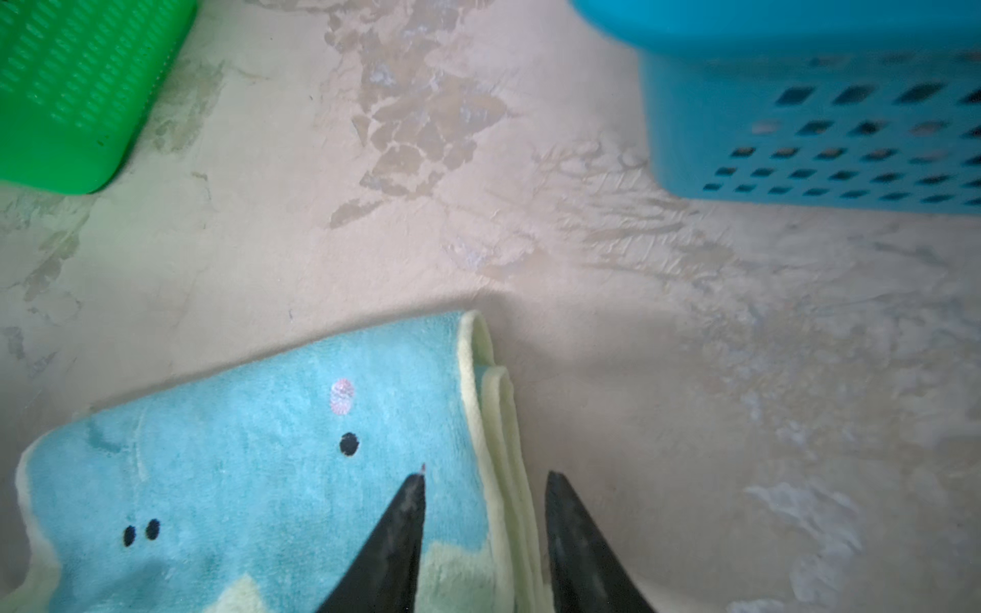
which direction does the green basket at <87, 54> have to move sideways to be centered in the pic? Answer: right
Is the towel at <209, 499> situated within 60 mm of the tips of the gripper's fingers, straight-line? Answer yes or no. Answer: no
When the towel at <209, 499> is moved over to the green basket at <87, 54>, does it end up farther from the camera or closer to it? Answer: farther
